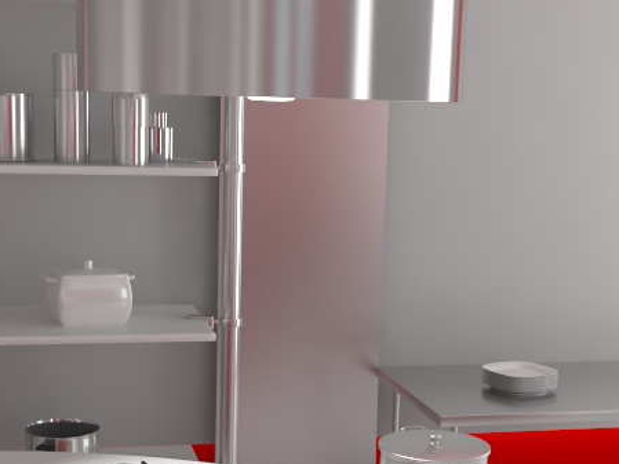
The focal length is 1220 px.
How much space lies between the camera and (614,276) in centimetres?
470

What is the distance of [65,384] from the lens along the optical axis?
4269 millimetres

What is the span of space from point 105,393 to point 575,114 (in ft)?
6.59

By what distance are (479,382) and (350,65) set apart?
2.65m

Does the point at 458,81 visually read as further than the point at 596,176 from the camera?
No

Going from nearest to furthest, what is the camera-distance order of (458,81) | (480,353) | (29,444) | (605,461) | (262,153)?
(458,81), (29,444), (262,153), (480,353), (605,461)

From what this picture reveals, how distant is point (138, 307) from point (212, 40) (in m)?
2.52

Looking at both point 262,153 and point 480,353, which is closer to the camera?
point 262,153

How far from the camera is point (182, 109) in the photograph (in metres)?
4.25

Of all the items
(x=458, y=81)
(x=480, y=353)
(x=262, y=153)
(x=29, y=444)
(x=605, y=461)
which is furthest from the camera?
(x=605, y=461)

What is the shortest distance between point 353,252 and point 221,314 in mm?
523

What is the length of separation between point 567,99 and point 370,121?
0.79 m

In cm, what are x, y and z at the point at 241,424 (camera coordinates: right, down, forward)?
(-24, 69, 436)

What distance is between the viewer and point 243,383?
4.34 metres

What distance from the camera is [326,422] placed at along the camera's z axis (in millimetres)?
4429

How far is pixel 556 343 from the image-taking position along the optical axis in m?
4.68

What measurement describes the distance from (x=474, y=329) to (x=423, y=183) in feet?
1.95

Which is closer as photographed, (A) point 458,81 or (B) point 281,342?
(A) point 458,81

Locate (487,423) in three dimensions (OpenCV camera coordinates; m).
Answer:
(0.56, 0.60, 3.82)

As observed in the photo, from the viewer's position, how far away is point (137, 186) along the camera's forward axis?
4249 mm

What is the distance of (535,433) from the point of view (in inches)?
198

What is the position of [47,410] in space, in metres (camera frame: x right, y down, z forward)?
(-0.92, 0.63, 4.26)

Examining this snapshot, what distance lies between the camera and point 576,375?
4.42 m
